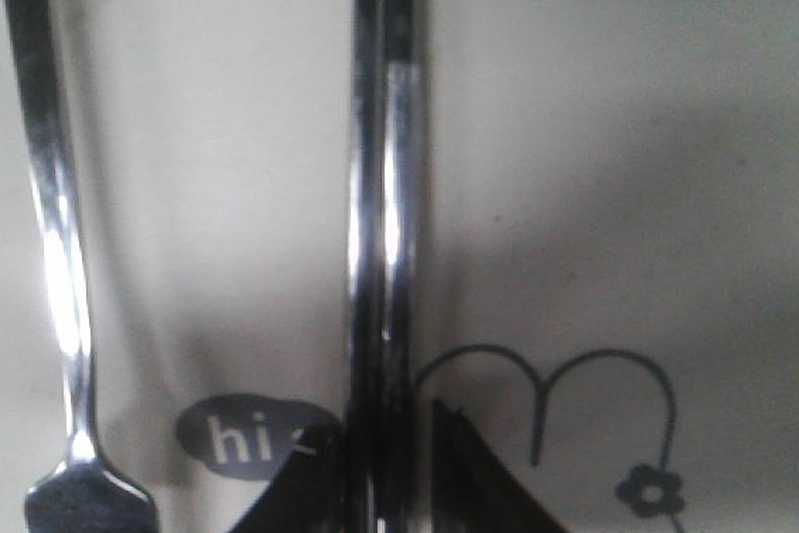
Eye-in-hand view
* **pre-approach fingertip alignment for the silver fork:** Left: 5.2 cm / down: 0.9 cm
